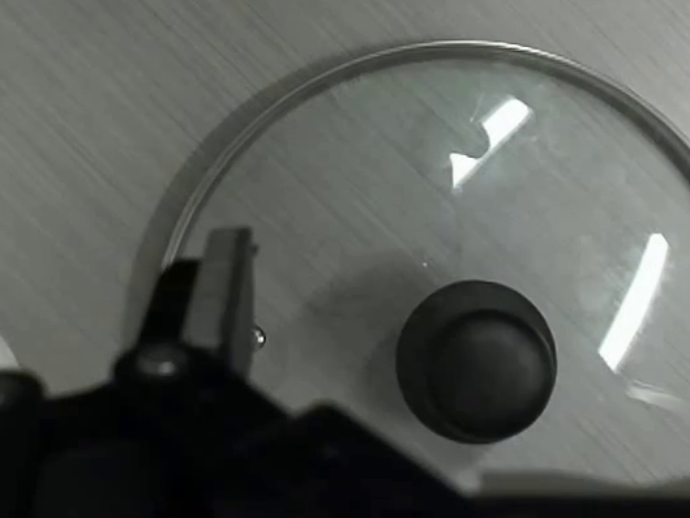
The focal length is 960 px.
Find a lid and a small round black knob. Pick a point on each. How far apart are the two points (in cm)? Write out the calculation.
Lid: pixel (511, 300), depth ≈ 34.9 cm
Small round black knob: pixel (476, 342), depth ≈ 33.1 cm
Gap across the image ≈ 2.0 cm
Depth gap = 34.9 - 33.1 = 1.8 cm
Distance = √(gap across the image² + depth gap²) = √(2.0² + 1.8²) = 2.7 cm
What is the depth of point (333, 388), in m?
0.387
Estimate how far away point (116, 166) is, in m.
0.386
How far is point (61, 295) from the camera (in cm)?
38.5
